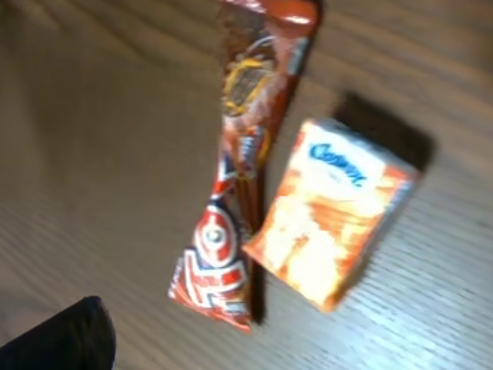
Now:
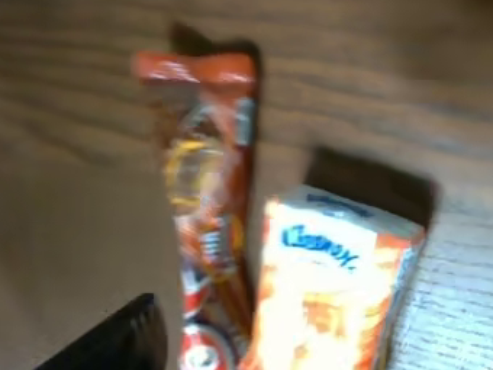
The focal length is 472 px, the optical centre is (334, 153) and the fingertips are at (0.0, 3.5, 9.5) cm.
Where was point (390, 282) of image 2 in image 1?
[384, 203]
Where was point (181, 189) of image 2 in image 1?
[235, 96]
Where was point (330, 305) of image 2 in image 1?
[334, 209]
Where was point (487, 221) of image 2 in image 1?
[468, 179]
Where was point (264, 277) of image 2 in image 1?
[287, 179]
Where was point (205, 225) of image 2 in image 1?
[245, 129]
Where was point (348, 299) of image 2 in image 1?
[349, 208]
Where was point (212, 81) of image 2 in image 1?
[279, 18]
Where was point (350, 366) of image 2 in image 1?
[336, 260]
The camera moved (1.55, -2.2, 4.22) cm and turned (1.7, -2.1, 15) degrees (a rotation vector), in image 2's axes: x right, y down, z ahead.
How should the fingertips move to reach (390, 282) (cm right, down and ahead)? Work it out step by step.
Same point in image 1: (384, 203)
Lens distortion: small
Without the rotation = (384, 203) rotated by (-1.7, 2.1, -15) degrees = (415, 200)
Disparity in y = 200 - 282 = -82 px
Pixels from centre = 200 - 153 = 47 px
Depth = (focal length * move down - pixels from centre * move ahead) / disparity = (472 * (-2.2) - 47 * 4.22) / (-82) = (-1038.4 - 198.34) / (-82) = -1236.74 / (-82) = 15.1 cm
Right of the camera = (x - centre x) * depth / focal length = (390 - 334) * 15.1 / 472 = 1.8 cm
Down from the camera = (y - centre y) * depth / focal length = (282 - 153) * 15.1 / 472 = 4.1 cm
From the fingertips = (right, down, depth) - fingertips = (1.8, 4.1, 15.1) - (0.0, 3.5, 9.5) = (1.8, 0.6, 5.6) cm
If I closed now, would that point be between the fingertips? no
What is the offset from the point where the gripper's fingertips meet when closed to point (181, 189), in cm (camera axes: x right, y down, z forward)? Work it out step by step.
Same point in image 1: (235, 96)
Lens distortion: small
Without the rotation = (235, 96) rotated by (-1.7, 2.1, -15) degrees = (244, 135)
Disparity in x = 244 - 181 = 63 px
Pixels from centre = 244 - 334 = -90 px
Depth = (focal length * move right - pixels from centre * move ahead) / disparity = (472 * 1.55 - (-90) * 4.22) / 63 = (731.6 - (-379.8)) / 63 = 1111.4 / 63 = 17.6 cm
Right of the camera = (x - centre x) * depth / focal length = (181 - 334) * 17.6 / 472 = -5.7 cm
Down from the camera = (y - centre y) * depth / focal length = (189 - 153) * 17.6 / 472 = 1.3 cm
From the fingertips = (right, down, depth) - fingertips = (-5.7, 1.3, 17.6) - (0.0, 3.5, 9.5) = (-5.7, -2.2, 8.1) cm
If I closed now, would that point be between the fingertips? no
